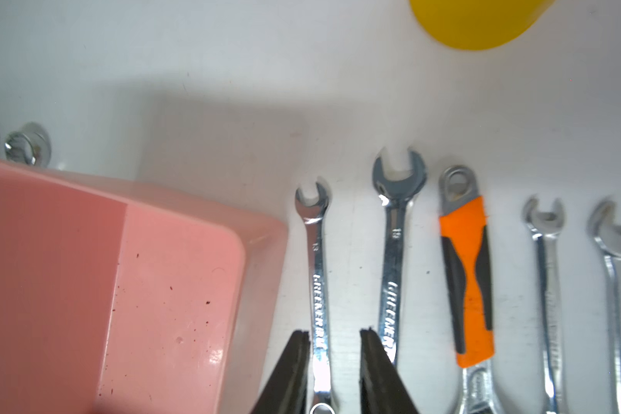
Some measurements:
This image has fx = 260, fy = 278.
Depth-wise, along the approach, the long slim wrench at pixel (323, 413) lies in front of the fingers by 44 millimeters.
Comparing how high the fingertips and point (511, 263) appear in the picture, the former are lower.
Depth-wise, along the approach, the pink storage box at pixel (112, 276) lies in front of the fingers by 97 millimeters.
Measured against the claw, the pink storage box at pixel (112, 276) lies left.
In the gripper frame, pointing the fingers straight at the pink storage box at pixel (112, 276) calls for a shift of 175 millimeters left and 59 millimeters down.
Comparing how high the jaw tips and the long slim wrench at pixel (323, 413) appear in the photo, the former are higher.
